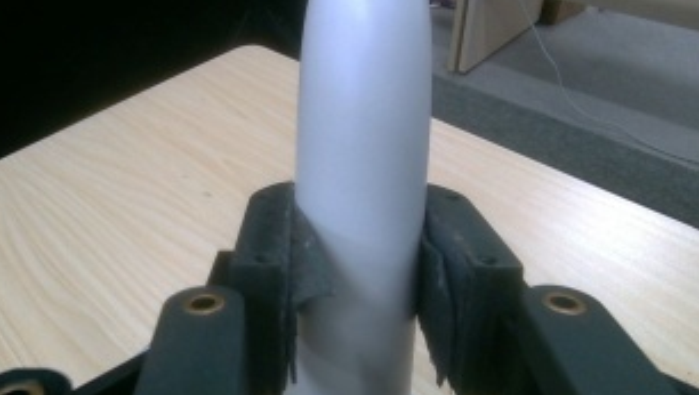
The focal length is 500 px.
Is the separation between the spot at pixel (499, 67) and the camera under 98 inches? yes
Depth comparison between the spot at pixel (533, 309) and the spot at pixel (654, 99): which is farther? spot at pixel (654, 99)
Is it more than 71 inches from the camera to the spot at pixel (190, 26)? no
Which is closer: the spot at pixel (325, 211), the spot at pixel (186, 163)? spot at pixel (325, 211)
